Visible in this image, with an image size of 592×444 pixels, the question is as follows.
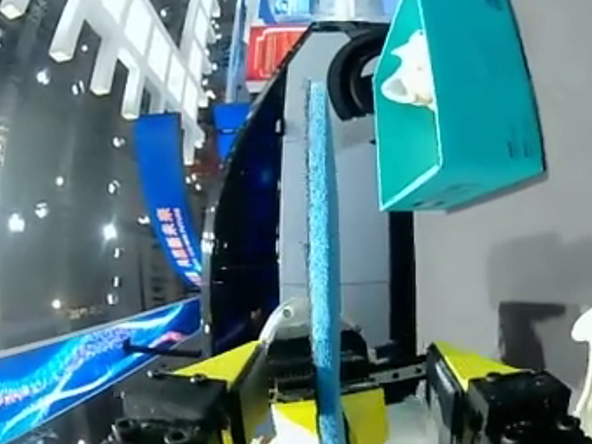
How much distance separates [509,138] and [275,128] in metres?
2.540

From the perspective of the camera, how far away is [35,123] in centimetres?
440.2

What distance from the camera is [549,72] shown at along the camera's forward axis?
330 millimetres

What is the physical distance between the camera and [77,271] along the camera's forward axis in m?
5.409

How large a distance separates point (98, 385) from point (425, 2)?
6.929 m

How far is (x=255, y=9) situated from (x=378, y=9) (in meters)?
2.507

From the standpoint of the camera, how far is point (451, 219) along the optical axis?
27.28 inches

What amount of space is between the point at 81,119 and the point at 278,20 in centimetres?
396.2

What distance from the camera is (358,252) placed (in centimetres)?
266.4

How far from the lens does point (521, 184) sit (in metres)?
0.422

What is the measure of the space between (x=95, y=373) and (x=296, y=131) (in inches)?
214.91

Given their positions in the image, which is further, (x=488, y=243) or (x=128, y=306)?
(x=128, y=306)

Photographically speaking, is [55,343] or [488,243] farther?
[55,343]

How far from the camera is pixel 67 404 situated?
4650 millimetres

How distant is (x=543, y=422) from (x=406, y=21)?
24.05 inches

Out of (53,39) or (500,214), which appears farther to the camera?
(53,39)

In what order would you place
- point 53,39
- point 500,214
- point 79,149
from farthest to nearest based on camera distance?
1. point 79,149
2. point 53,39
3. point 500,214

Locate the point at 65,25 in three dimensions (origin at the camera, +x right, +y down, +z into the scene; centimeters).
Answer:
(-367.5, -291.9, 429.7)

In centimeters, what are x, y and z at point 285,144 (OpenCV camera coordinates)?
(-8.5, -57.9, 272.9)

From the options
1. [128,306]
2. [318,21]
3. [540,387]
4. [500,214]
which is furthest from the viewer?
[128,306]

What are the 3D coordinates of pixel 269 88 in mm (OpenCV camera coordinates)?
(-226, -1049, 2791)

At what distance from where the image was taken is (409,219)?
2684 millimetres

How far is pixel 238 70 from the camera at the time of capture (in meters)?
6.652
